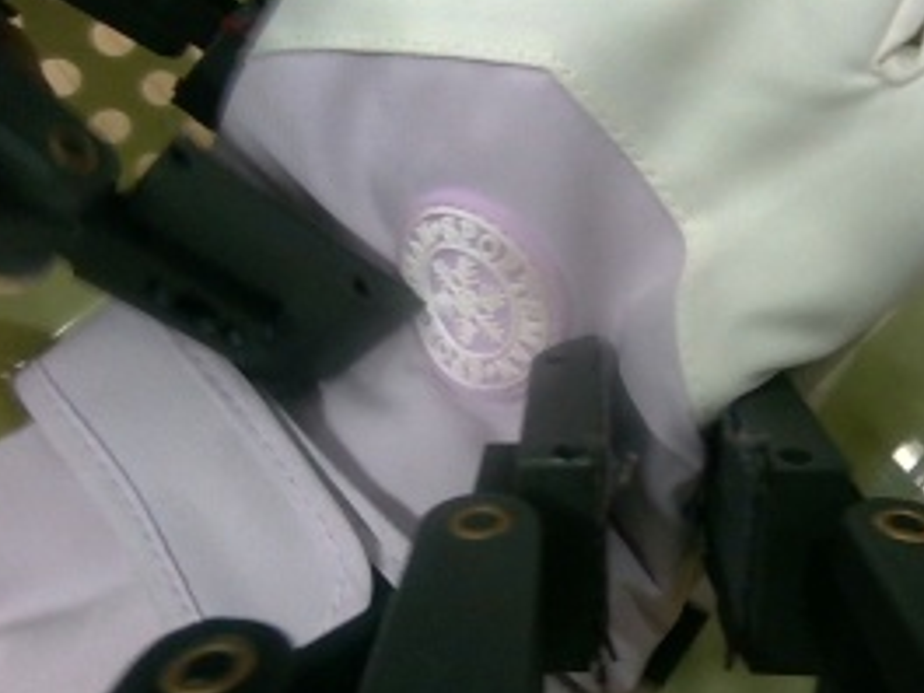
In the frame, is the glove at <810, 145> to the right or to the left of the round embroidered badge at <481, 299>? Right.
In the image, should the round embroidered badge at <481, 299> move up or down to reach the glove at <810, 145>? Up.
